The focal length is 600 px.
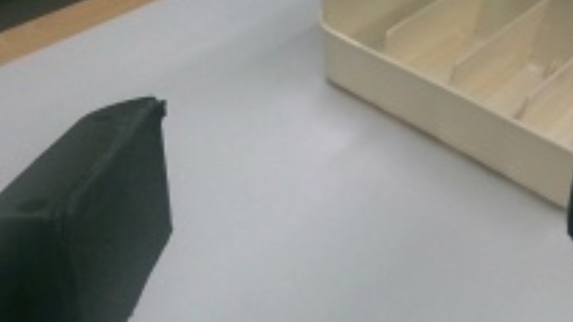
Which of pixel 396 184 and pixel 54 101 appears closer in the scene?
pixel 396 184

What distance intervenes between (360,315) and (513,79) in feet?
0.78

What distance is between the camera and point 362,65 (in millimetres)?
397

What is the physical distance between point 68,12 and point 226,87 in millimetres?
197

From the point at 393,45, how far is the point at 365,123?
56 mm

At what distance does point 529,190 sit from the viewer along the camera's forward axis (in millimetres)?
365

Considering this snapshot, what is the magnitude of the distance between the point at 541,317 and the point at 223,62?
0.29 m

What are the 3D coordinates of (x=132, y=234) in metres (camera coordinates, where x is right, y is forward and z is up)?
(-0.023, 0.093, -0.011)

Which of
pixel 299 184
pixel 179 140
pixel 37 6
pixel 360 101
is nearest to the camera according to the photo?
pixel 299 184

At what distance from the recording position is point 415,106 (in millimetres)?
387

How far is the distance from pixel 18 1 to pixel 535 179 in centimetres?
178.0

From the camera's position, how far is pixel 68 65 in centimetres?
45.7

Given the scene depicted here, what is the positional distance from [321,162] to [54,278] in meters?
0.31

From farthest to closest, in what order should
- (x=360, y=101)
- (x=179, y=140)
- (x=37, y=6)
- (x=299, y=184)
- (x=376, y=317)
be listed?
(x=37, y=6), (x=360, y=101), (x=179, y=140), (x=299, y=184), (x=376, y=317)

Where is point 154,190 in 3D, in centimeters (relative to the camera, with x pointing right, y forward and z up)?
(-2.2, 10.1, -0.5)

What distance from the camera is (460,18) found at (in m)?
0.45

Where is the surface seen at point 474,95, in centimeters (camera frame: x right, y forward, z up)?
(13.0, 40.7, 4.5)

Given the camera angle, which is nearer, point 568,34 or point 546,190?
point 546,190

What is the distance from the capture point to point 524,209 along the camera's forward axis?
355 millimetres

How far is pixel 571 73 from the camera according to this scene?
14.92 inches

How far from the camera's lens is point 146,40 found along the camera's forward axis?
0.49 meters

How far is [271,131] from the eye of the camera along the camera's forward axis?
1.331 ft

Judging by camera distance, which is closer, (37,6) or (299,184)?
(299,184)
